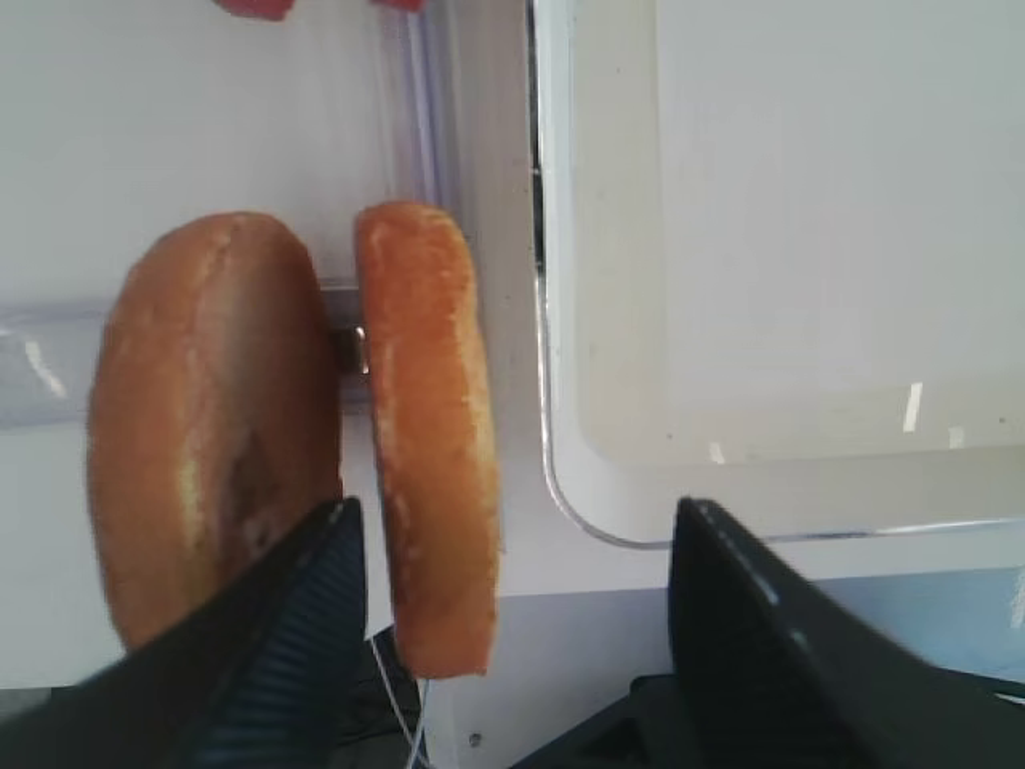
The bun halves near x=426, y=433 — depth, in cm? 11.6 centimetres.
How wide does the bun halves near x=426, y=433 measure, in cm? 1.8 centimetres.
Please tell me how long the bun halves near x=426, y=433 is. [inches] 3.2 inches.
